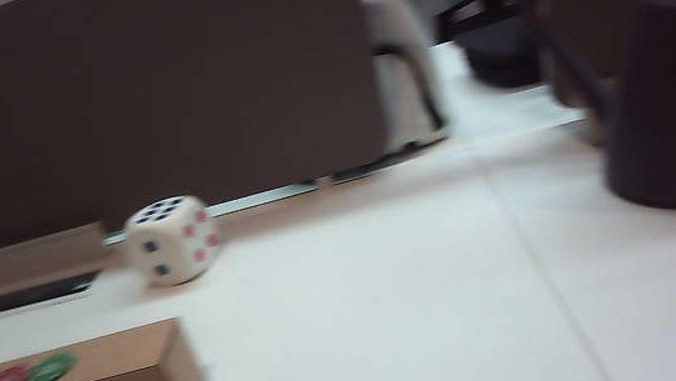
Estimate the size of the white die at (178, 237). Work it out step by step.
True size ≈ 10.8 cm
Endpoints: (129, 262), (211, 221)
Size in the image = √((211 − 129)² + (262 − 221)²) = 92 px
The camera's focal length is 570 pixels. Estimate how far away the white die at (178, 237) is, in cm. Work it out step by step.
Distance from the camera = focal length × true size ÷ size in the image = 570 × 10.8 ÷ 92 = 66.9 cm
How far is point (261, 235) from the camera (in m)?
0.724
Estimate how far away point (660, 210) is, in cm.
50.9
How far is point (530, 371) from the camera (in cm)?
39.1
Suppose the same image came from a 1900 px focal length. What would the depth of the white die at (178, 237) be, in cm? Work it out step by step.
Distance from the camera = focal length × true size ÷ size in the image = 1900 × 10.8 ÷ 92 = 223.0 cm
